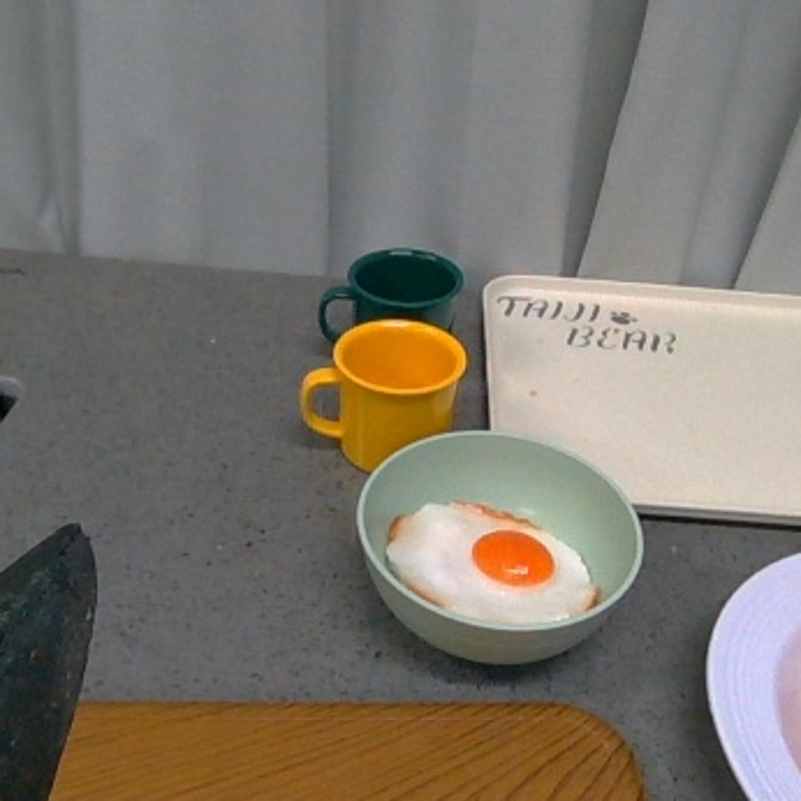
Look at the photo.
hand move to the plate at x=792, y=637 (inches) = 7.1 right, 9.7 down and 9.2 forward
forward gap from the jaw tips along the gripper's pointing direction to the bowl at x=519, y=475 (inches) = 12.8
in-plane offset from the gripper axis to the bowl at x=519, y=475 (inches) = 2.4 right and 8.6 down
